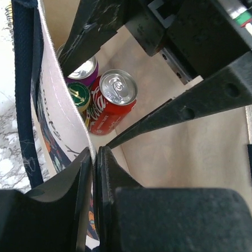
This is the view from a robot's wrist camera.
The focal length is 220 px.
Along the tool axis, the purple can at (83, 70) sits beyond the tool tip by 15 cm.
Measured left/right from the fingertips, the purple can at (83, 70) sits 2 cm left.
